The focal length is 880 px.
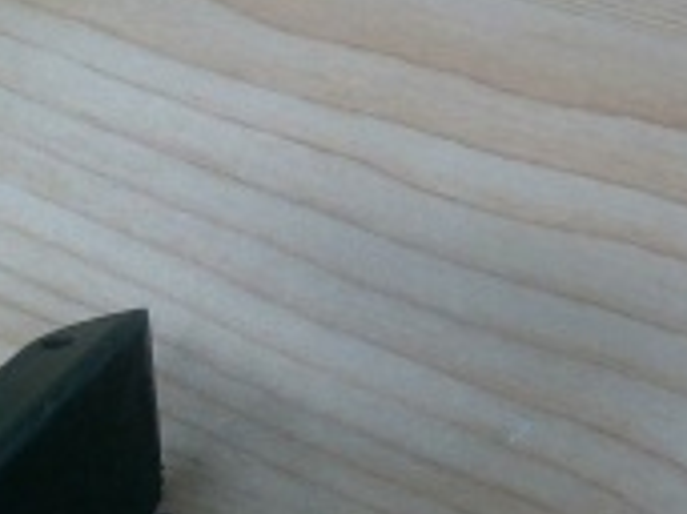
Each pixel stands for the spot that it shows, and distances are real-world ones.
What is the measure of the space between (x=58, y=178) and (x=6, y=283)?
0.69 inches

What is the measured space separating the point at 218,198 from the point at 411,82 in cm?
3.4

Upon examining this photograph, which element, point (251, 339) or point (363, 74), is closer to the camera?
point (251, 339)

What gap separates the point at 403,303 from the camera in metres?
0.114

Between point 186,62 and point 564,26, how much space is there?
5.9 cm

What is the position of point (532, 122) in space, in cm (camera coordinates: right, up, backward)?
(2.8, 2.0, -12.8)

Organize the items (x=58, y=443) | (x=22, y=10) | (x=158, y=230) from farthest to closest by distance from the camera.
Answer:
(x=22, y=10)
(x=158, y=230)
(x=58, y=443)

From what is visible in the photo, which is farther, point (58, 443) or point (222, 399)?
point (222, 399)

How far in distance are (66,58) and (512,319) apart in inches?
3.18

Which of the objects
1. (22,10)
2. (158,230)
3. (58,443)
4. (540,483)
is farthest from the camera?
(22,10)

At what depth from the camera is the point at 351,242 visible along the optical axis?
0.120 metres

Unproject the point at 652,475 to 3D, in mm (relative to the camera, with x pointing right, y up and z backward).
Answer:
(37, -26, -99)

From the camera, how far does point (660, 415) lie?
0.337 ft

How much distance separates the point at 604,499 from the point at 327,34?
83 mm

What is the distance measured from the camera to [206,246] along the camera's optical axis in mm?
121

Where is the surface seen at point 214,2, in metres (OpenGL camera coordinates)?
(-0.020, 0.041, -0.146)

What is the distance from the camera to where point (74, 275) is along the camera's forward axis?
0.396ft

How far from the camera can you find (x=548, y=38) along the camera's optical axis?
0.447 feet

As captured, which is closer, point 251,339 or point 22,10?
point 251,339

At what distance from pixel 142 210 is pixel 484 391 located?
0.177ft

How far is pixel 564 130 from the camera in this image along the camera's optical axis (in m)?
0.127

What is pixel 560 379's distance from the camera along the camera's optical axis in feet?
0.349

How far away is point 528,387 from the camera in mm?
106
